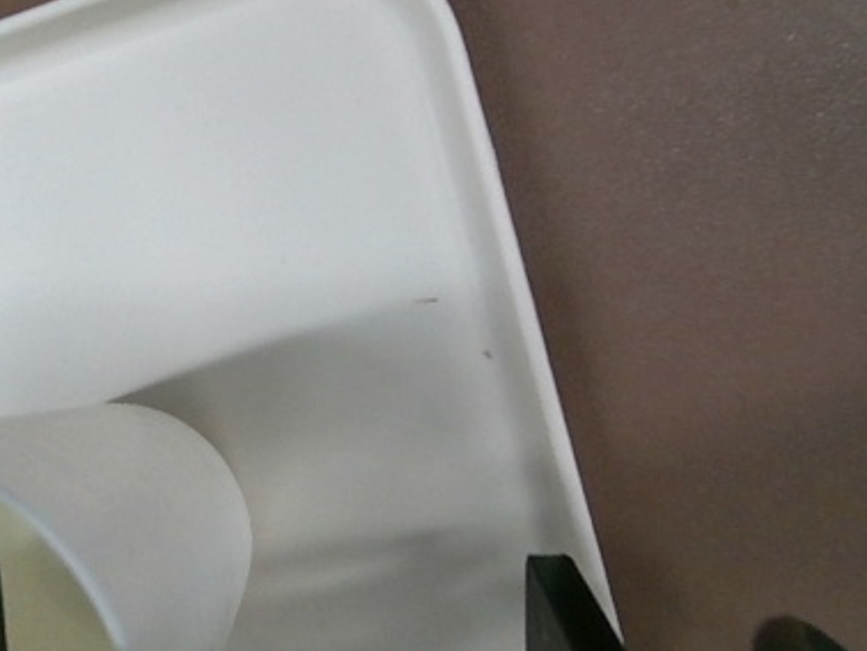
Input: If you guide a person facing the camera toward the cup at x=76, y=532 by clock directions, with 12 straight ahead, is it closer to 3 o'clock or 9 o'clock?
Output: 3 o'clock
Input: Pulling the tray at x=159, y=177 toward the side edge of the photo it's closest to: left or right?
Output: left
